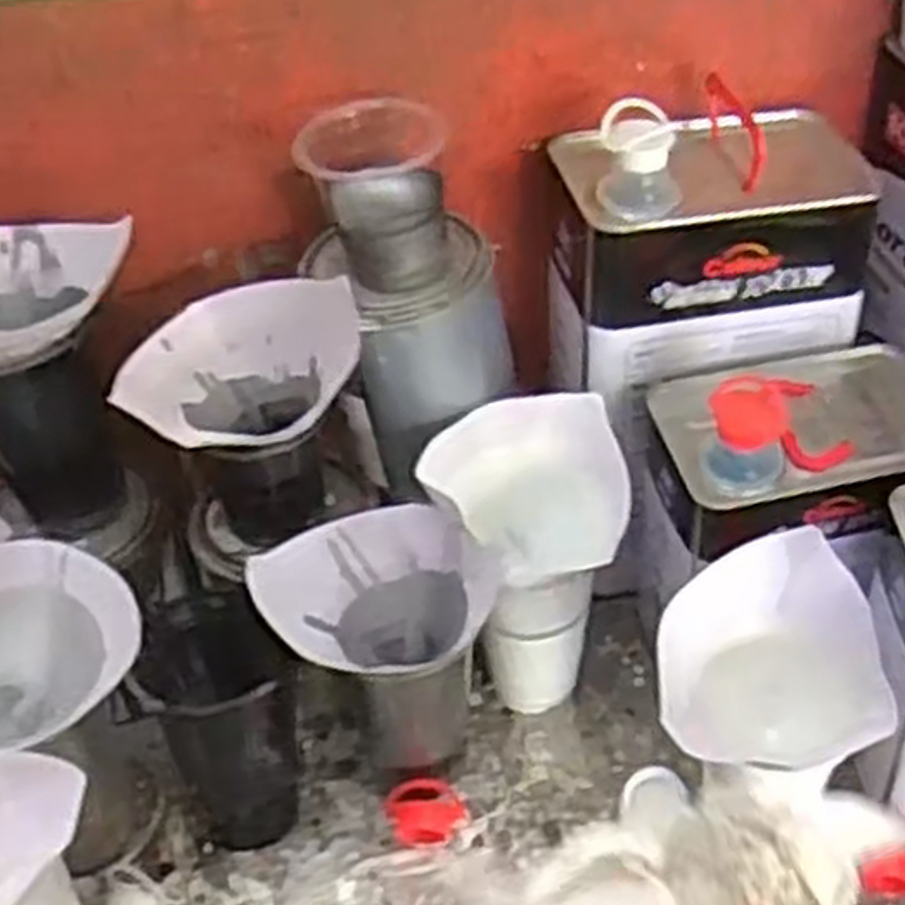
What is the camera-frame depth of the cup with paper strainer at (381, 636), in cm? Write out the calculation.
Opposite edges: (288, 540), (459, 759)
Actual size across the line of sight ≈ 15.2 cm
Apparent size = √((459 - 288)² + (759 - 540)²) = 278 px
Focal length ≈ 1260 px
Depth = focal length × actual size / apparent size = 1260 × 15.2 / 278 = 68.9 cm
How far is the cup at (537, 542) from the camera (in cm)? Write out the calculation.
Opposite edges: (463, 416), (568, 699)
Actual size across the line of sight ≈ 18.0 cm
Apparent size = √((568 - 463)² + (699 - 416)²) = 302 px
Depth = focal length × actual size / apparent size = 1260 × 18.0 / 302 = 75.1 cm
